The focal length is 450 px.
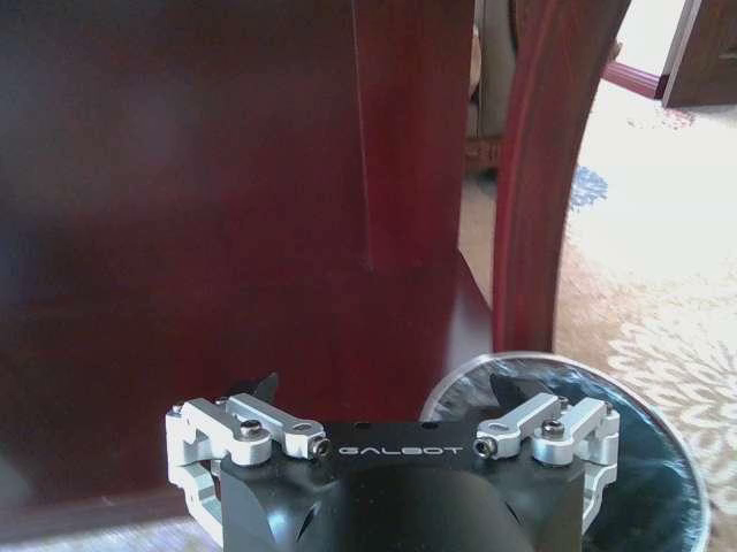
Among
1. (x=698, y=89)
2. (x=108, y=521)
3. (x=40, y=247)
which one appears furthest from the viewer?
(x=698, y=89)

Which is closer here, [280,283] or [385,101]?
[385,101]

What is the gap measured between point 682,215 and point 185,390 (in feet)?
4.09

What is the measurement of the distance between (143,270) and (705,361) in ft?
3.44

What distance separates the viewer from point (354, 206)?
855 millimetres

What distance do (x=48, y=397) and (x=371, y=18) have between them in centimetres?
80.6

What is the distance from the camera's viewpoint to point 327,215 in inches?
33.81

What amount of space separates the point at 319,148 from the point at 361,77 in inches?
5.37

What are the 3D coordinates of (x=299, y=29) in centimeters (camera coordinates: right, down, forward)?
(-9.6, -37.7, 67.5)

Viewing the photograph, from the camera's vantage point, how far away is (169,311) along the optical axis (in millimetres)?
872

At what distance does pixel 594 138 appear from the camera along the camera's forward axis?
1.55 metres

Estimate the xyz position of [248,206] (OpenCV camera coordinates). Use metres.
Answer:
(-0.213, -0.133, 0.829)

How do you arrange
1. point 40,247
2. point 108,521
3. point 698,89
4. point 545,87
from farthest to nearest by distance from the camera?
point 698,89 > point 40,247 > point 108,521 > point 545,87

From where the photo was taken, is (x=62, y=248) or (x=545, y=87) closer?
(x=545, y=87)

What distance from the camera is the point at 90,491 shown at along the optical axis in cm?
62.1

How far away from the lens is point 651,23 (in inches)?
69.25

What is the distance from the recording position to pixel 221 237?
33.69 inches

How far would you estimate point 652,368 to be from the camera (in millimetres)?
786

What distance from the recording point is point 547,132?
0.43m

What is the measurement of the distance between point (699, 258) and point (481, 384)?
34.13 inches

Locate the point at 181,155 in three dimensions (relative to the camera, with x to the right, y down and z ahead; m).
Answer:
(-0.310, -0.210, 0.763)

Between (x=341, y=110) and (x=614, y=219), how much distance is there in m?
0.81

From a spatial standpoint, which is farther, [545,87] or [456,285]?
[456,285]
